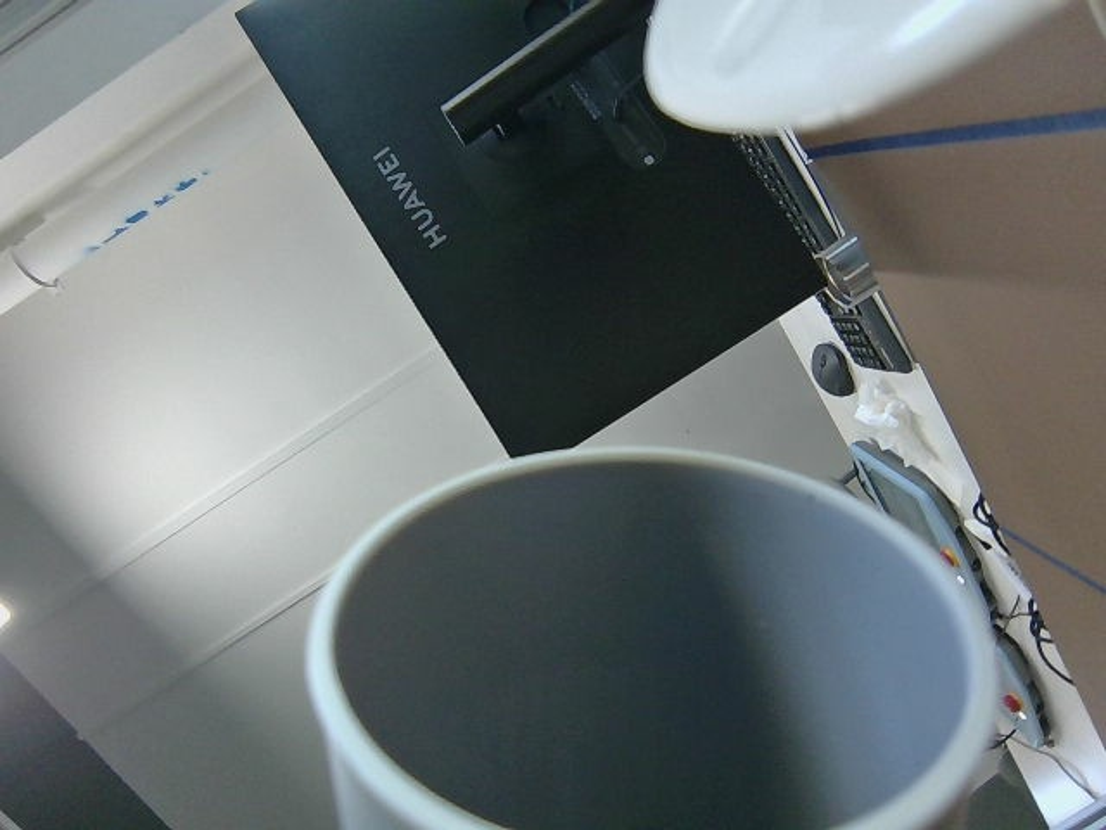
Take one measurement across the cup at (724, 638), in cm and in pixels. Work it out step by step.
Real size ≈ 9.3 cm
Edge pixels: (310, 638), (989, 638)
Size in the image = 989 − 310 = 679 px
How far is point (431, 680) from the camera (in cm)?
12.9
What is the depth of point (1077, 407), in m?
0.521
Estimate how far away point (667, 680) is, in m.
0.145
